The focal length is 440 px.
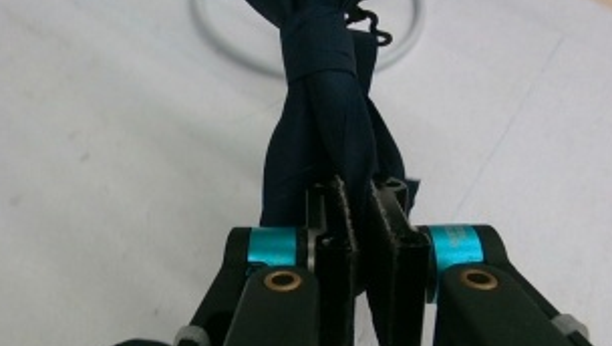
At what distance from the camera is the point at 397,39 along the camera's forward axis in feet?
0.819

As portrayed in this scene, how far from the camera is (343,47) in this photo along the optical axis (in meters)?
0.102

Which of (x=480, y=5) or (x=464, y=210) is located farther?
(x=480, y=5)

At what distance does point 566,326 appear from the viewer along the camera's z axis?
6.5 centimetres

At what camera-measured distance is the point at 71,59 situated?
8.96 inches

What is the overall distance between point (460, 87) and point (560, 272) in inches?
4.16

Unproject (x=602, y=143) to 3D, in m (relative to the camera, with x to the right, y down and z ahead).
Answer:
(0.151, -0.015, 0.221)

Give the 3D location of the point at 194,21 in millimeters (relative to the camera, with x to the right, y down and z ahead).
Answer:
(-62, -84, 247)

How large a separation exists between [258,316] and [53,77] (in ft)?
0.689

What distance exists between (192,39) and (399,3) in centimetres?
12.4

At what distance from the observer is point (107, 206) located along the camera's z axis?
18.6 cm

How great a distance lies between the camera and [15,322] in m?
0.159

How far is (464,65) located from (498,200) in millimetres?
84

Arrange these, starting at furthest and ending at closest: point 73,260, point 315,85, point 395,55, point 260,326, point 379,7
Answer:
point 379,7, point 395,55, point 73,260, point 315,85, point 260,326

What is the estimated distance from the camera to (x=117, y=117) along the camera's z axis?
0.690 feet

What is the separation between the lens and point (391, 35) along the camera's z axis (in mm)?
251

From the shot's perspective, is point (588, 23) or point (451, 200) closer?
point (451, 200)
